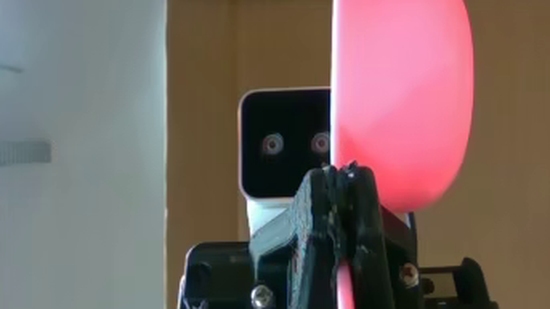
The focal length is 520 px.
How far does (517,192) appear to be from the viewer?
0.83 metres

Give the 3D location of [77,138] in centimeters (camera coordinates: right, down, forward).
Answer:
(-83.9, -6.9, 222.4)

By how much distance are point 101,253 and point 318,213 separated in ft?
7.49

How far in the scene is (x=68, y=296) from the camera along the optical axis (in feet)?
7.31

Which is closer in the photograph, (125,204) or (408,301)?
(408,301)

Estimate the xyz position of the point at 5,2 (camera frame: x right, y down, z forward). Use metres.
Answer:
(-1.162, -0.658, 2.235)

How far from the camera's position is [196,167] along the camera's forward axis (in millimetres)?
949

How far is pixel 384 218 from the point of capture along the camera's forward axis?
0.13 m

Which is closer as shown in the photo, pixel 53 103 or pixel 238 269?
pixel 238 269

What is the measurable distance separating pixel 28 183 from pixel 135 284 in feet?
2.09

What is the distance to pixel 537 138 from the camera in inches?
32.34

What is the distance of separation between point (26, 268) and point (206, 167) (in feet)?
5.47

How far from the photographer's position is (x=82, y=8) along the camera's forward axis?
7.250 feet

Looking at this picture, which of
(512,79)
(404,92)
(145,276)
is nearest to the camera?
(404,92)

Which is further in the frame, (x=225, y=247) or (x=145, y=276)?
(x=145, y=276)

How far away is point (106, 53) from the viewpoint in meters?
2.21

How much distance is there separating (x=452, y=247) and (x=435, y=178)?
0.78m

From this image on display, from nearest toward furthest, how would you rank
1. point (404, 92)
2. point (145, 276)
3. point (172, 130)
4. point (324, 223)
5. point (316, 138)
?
point (324, 223) → point (404, 92) → point (316, 138) → point (172, 130) → point (145, 276)

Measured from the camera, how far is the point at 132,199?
7.214ft

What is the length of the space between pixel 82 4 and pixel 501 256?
1986mm

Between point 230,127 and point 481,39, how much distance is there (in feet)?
1.48

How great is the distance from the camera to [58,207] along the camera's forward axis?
2232mm

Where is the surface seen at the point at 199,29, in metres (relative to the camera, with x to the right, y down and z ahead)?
(-0.136, -0.226, 0.937)
